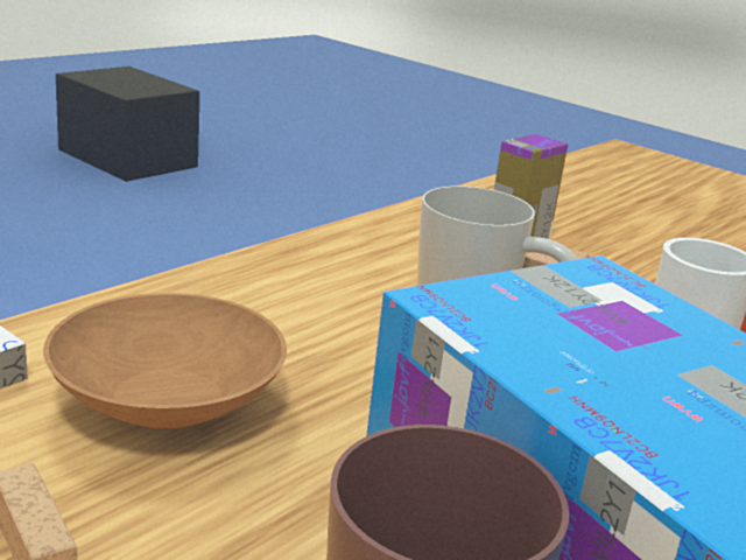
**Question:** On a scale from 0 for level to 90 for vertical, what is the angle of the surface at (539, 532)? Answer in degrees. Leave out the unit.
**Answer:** 88

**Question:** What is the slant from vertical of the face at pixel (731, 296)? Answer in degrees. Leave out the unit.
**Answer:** 1

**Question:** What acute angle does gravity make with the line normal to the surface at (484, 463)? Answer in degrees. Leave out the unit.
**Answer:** 88

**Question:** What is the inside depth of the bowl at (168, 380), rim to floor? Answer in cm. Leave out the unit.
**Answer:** 3.2

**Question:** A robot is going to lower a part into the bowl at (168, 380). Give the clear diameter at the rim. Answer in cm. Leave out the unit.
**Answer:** 11.8

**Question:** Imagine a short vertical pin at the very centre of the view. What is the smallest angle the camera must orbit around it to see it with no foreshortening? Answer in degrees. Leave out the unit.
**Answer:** 24

